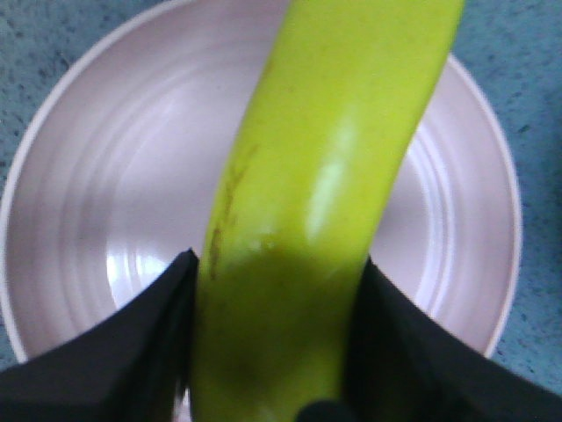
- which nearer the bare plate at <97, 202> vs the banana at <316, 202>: The banana.
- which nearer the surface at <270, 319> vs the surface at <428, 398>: The surface at <428, 398>.
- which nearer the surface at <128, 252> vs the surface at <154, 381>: The surface at <154, 381>.
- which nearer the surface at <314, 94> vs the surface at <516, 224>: The surface at <314, 94>.
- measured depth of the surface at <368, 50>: 88 mm.
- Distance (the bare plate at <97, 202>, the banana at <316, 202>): 112 mm.
